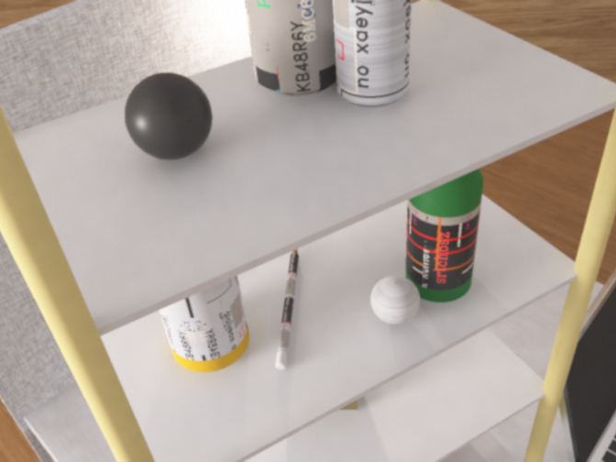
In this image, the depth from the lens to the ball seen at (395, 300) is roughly 52 cm.
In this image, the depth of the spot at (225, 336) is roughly 50 cm.
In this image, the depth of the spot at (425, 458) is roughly 64 cm.
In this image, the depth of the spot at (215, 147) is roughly 45 cm.
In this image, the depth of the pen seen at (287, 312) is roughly 55 cm.
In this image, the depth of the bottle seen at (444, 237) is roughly 51 cm.
